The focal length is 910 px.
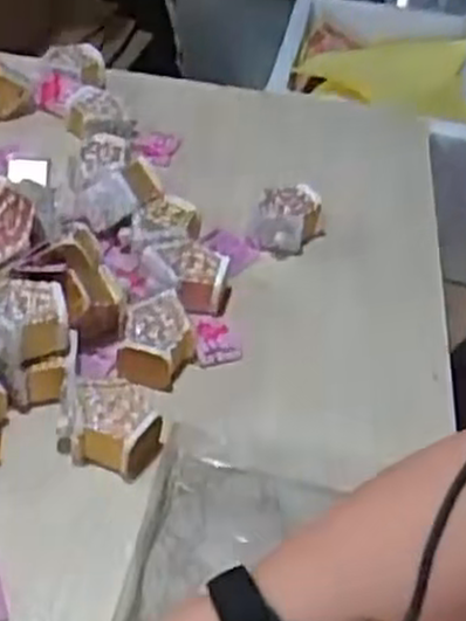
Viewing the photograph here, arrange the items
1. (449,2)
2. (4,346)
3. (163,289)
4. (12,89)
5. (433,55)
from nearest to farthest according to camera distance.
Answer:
1. (4,346)
2. (163,289)
3. (12,89)
4. (433,55)
5. (449,2)

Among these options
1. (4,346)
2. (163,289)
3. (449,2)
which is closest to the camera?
(4,346)

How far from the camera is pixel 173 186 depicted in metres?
1.066

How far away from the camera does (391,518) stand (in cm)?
45.6

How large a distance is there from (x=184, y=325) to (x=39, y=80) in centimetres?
44.1

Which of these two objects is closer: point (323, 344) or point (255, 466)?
point (255, 466)

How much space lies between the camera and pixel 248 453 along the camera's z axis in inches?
29.98

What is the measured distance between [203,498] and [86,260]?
24.1 centimetres

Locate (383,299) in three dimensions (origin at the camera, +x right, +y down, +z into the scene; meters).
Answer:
(0.155, -0.012, 0.963)

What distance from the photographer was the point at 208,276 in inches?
34.02

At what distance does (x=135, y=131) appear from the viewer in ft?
3.445

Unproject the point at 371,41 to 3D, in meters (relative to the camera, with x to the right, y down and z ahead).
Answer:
(0.216, -0.421, 1.425)

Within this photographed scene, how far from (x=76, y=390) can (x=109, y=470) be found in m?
0.071

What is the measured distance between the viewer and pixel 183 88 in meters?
1.152

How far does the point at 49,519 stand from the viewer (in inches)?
28.03

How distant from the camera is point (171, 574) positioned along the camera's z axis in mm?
676

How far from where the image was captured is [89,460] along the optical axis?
750 millimetres

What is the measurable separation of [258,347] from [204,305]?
0.215 feet

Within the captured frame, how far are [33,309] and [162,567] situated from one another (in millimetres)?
224

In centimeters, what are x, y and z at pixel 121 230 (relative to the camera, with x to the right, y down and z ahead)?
(-11.4, -8.1, 91.3)

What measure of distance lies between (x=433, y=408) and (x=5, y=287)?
1.325ft

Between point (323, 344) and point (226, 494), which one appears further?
point (323, 344)

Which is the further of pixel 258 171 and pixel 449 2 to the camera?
pixel 449 2
